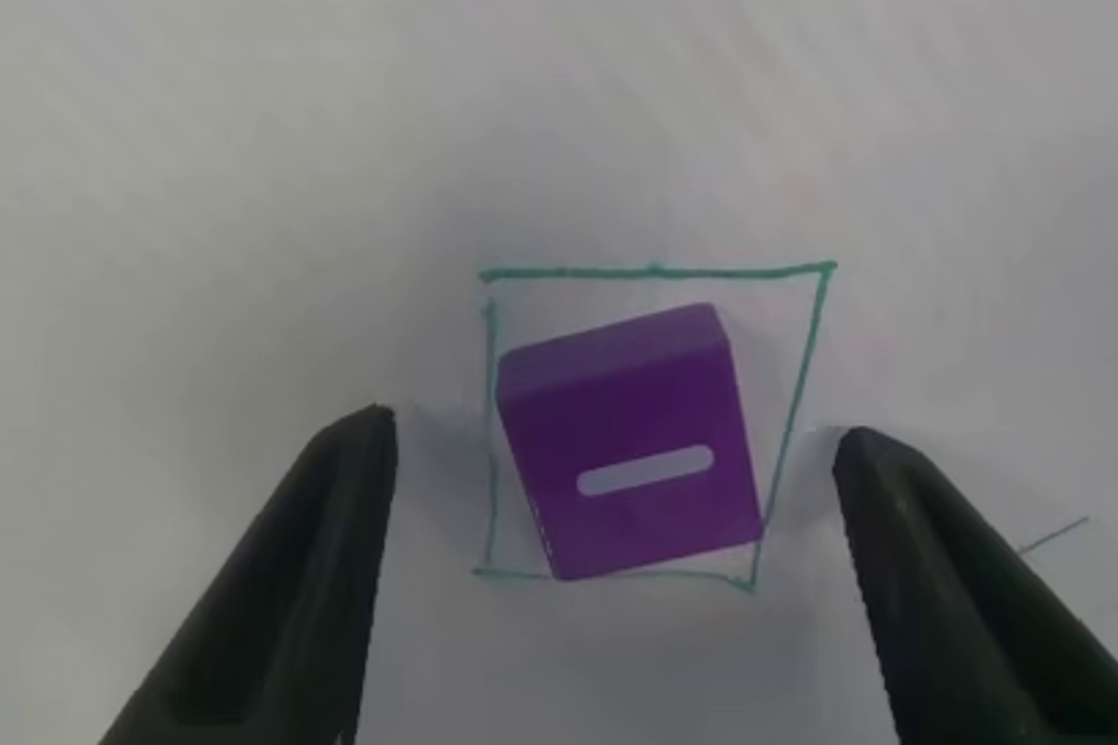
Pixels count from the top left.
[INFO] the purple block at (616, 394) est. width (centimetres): 2.9
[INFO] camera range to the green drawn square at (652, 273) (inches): 4.7
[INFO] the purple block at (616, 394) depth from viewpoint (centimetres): 10.9
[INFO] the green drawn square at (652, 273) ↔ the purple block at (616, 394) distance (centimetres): 2.0
